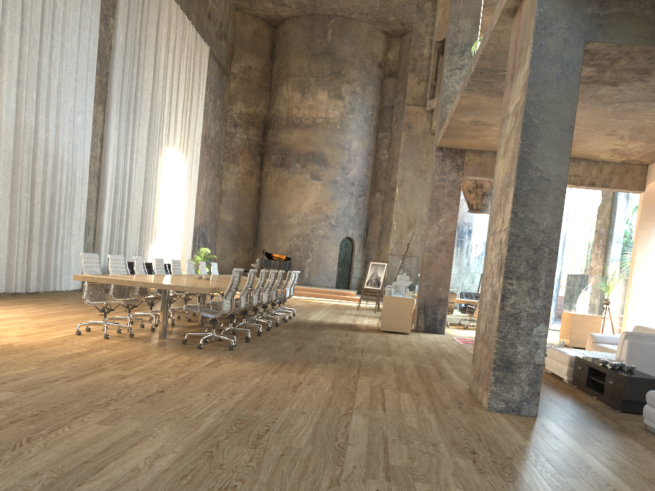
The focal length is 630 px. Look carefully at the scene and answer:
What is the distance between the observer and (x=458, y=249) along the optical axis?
87.2ft

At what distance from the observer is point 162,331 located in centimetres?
818

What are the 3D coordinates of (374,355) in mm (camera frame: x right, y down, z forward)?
(647, 1521, 8640)

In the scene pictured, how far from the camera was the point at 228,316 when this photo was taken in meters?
8.75

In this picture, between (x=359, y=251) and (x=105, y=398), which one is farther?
(x=359, y=251)

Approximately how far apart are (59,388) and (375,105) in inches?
985

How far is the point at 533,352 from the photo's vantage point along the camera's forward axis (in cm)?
550

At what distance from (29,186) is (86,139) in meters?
2.59

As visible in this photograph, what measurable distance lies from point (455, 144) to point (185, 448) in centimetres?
1043

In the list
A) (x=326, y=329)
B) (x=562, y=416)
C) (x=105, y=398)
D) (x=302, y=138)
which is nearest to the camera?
(x=105, y=398)

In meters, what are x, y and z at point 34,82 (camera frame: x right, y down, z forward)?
(-5.60, -3.07, 12.49)

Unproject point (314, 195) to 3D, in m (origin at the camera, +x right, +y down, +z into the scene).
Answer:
(-0.55, -2.08, 27.02)

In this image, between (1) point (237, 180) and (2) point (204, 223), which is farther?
(1) point (237, 180)

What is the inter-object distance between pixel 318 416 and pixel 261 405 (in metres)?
0.49

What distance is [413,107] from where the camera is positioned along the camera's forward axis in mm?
20384

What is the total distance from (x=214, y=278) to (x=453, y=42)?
691cm

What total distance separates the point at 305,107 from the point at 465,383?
21710 millimetres

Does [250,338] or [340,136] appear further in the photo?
[340,136]

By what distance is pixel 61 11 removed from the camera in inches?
528

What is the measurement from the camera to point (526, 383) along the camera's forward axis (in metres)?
5.50

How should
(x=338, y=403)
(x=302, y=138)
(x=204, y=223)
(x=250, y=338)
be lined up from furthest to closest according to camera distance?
(x=302, y=138)
(x=204, y=223)
(x=250, y=338)
(x=338, y=403)

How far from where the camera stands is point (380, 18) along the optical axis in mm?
27190

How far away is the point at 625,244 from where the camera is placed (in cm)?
2839
